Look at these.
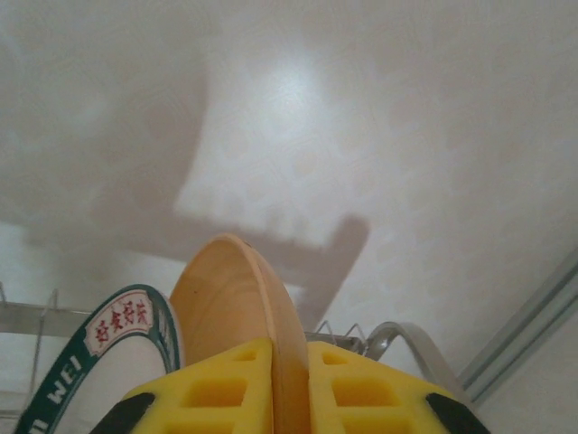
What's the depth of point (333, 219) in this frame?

The distance from the camera to point (333, 219) comes out to 36.1 cm.

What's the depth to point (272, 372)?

Point (272, 372) is at a depth of 7.7 cm.

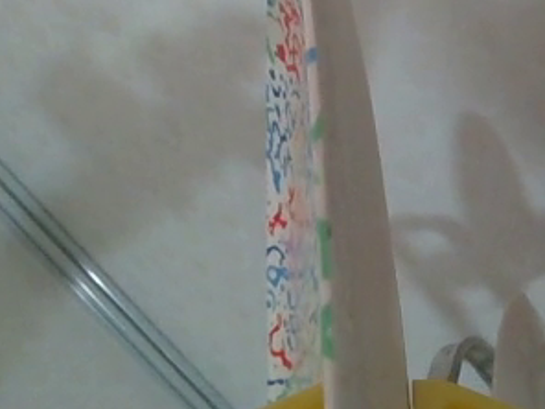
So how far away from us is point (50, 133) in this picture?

The depth of point (50, 133) is 80.6 cm.

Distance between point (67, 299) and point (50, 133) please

A string stretched from point (67, 299) to point (50, 133) would measure 23.0 cm.

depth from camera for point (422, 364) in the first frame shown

The depth of point (422, 364) in the first frame shown is 26.1 cm.

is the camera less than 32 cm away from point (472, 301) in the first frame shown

nope

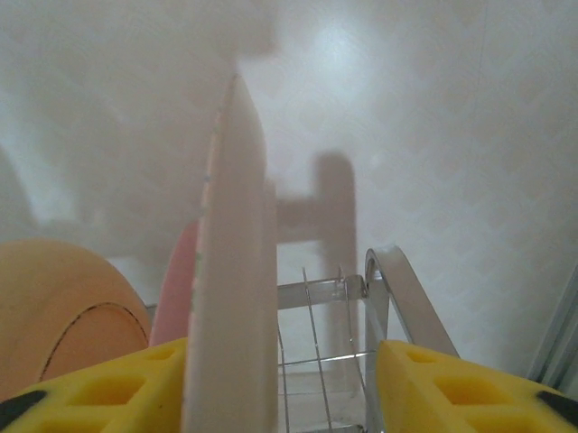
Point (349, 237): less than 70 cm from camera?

yep

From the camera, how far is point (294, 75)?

The distance from the camera to point (294, 75) comes out to 29.7 cm.

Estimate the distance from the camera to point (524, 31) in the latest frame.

The estimated depth of point (524, 31) in the latest frame from the camera is 28.1 cm.

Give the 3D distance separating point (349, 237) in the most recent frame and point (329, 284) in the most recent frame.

As the crow flies, point (349, 237) in the most recent frame to point (329, 284) in the most recent frame is 9.5 cm.

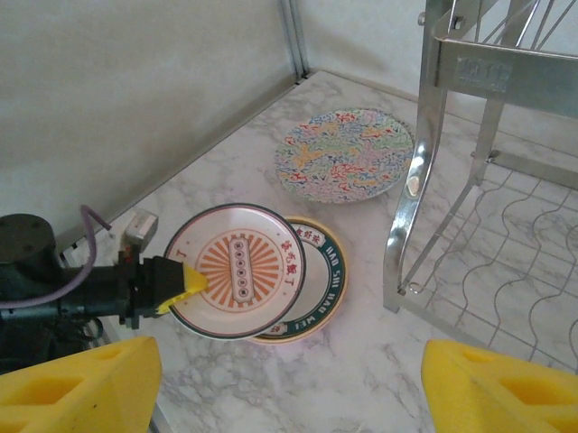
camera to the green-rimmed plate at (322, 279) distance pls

The green-rimmed plate at (322, 279) lies at roughly 50.9 cm from the camera.

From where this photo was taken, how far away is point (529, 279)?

The distance from the camera to point (529, 279) is 46.1 cm.

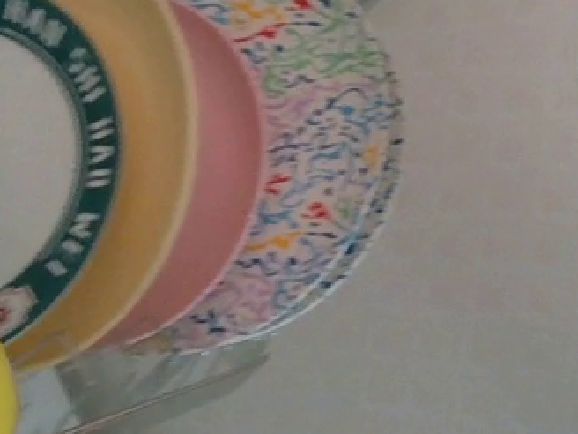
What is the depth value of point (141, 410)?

The distance from the camera to point (141, 410) comes out to 34.4 cm.

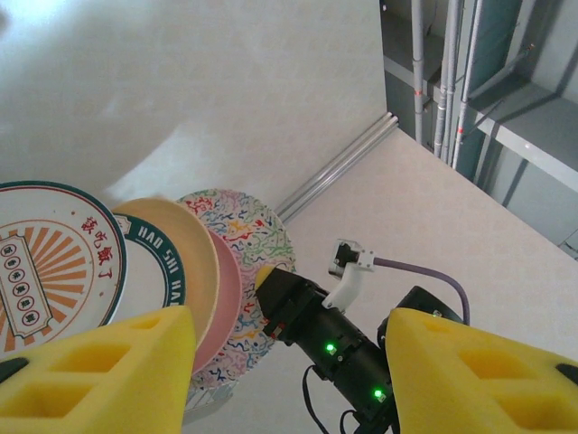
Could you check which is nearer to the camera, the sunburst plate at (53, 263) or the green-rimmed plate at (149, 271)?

For the sunburst plate at (53, 263) versus the green-rimmed plate at (149, 271), closer to the camera is the sunburst plate.

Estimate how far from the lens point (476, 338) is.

The camera sees point (476, 338) at a depth of 7.3 cm.

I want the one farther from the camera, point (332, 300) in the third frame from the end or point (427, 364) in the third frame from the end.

Of the pair point (332, 300) in the third frame from the end and point (427, 364) in the third frame from the end, the one farther out is point (332, 300) in the third frame from the end.

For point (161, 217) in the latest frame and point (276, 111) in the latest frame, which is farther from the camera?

Of point (161, 217) in the latest frame and point (276, 111) in the latest frame, the one sitting further away is point (276, 111) in the latest frame.

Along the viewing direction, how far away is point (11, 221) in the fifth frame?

The z-distance from the camera to point (11, 221) in the fifth frame is 29.6 cm.

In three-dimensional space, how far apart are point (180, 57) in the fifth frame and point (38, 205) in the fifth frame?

The straight-line distance between point (180, 57) in the fifth frame and point (38, 205) in the fifth frame is 8.8 cm.

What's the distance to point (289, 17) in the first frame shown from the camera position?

Point (289, 17) in the first frame shown appears at a camera distance of 25.6 cm.

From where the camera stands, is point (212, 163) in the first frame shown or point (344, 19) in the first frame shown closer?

Comparing point (212, 163) in the first frame shown with point (344, 19) in the first frame shown, the nearer to the camera is point (344, 19) in the first frame shown.

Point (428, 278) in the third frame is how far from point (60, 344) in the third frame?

The straight-line distance between point (60, 344) in the third frame and point (428, 278) in the third frame is 39.5 cm.

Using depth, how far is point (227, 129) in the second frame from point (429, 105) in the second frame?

The segment joining point (227, 129) in the second frame and point (429, 105) in the second frame has a length of 20.2 cm.

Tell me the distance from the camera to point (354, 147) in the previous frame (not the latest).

Seen from the camera, point (354, 147) in the previous frame (not the latest) lies at a depth of 36.3 cm.

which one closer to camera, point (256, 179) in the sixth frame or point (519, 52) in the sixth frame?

In the depth comparison of point (256, 179) in the sixth frame and point (519, 52) in the sixth frame, the closer one is point (256, 179) in the sixth frame.

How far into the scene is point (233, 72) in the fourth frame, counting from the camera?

As far as I can tell, point (233, 72) in the fourth frame is 82.1 cm from the camera.

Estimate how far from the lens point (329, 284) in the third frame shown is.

The estimated depth of point (329, 284) in the third frame shown from the camera is 31.9 cm.

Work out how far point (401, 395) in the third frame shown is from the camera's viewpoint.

The camera is separated from point (401, 395) in the third frame shown by 7.4 cm.

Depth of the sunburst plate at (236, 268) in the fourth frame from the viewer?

The sunburst plate at (236, 268) in the fourth frame has a depth from the camera of 44.8 cm.

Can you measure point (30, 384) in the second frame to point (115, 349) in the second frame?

Straight-line distance, point (30, 384) in the second frame to point (115, 349) in the second frame: 10.8 cm.

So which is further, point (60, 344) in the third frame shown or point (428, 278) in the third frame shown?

Out of point (60, 344) in the third frame shown and point (428, 278) in the third frame shown, the one further from the camera is point (428, 278) in the third frame shown.

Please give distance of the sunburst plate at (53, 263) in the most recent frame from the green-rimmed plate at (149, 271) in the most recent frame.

A straight line from the sunburst plate at (53, 263) in the most recent frame to the green-rimmed plate at (149, 271) in the most recent frame would be 9.6 cm long.

